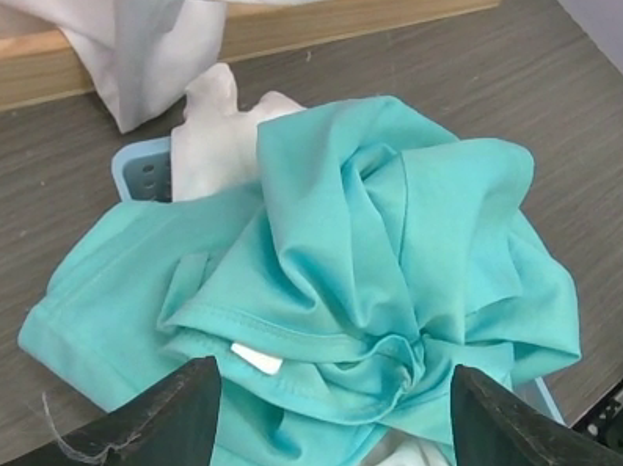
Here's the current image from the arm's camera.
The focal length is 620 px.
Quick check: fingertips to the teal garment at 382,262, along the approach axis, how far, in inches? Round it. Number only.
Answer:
5
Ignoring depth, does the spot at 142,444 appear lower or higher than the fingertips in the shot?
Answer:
lower
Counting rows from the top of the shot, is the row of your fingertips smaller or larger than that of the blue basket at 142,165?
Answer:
larger
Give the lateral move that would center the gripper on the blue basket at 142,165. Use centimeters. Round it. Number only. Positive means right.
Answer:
-12
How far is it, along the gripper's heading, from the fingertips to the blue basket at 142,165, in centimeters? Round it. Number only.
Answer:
23
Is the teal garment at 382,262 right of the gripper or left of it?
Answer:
right
